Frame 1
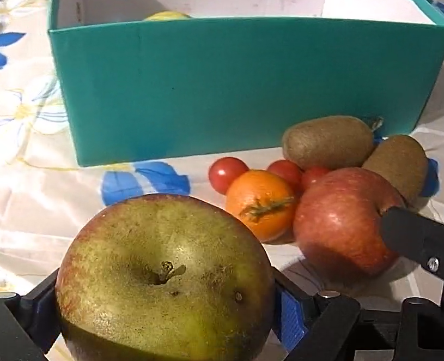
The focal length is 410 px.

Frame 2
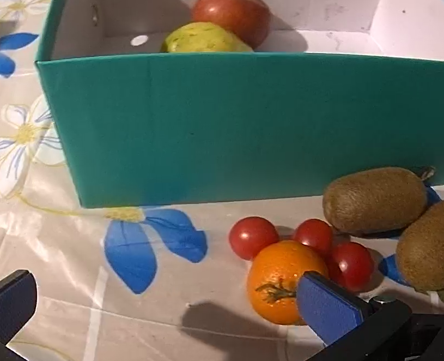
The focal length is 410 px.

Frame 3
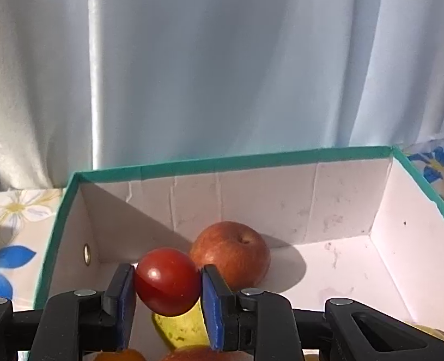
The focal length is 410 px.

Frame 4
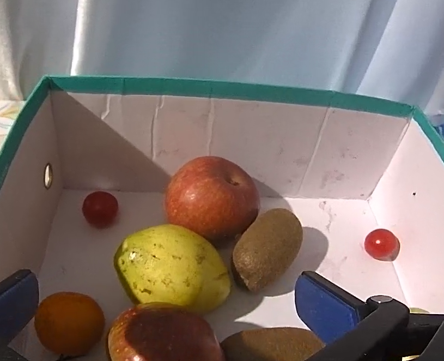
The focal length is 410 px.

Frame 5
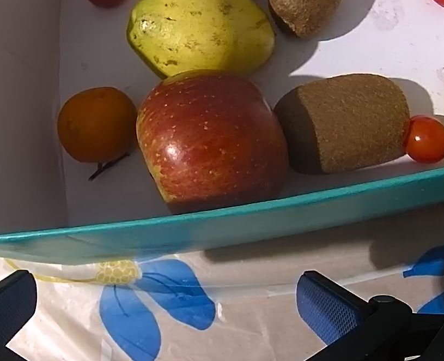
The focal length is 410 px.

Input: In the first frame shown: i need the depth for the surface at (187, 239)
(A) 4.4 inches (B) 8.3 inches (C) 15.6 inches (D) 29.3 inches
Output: A
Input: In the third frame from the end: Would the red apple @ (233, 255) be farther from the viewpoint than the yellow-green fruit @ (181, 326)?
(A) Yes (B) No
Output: A
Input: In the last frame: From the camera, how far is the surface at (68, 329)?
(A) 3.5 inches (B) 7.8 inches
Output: B
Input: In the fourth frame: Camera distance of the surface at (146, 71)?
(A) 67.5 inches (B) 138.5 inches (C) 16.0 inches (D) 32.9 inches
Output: C
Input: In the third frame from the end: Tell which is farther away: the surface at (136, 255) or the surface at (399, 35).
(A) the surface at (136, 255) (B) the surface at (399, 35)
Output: B
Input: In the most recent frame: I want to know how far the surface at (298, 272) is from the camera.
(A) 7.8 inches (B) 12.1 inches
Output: A
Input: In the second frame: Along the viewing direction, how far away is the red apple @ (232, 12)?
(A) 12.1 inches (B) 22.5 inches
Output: A
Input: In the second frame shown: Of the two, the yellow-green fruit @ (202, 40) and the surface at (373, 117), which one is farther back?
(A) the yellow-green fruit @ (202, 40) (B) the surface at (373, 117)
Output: A
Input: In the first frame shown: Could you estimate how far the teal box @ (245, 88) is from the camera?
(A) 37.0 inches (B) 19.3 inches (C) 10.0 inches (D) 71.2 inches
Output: C
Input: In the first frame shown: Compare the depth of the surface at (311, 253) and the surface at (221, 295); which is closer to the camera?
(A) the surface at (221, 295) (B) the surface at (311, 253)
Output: A
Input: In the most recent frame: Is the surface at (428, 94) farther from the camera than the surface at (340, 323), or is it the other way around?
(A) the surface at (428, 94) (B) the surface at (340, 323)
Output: A
